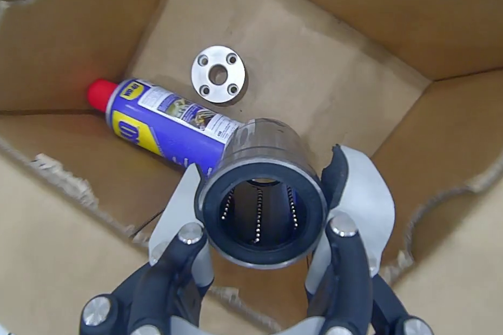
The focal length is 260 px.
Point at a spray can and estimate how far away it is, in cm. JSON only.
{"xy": [146, 115], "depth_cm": 23.7}
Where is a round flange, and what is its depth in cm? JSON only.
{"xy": [218, 73], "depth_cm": 27.3}
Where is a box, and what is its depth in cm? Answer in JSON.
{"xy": [423, 34], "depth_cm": 18.6}
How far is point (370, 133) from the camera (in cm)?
27.3
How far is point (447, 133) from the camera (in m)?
0.181
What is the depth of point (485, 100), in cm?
16.1
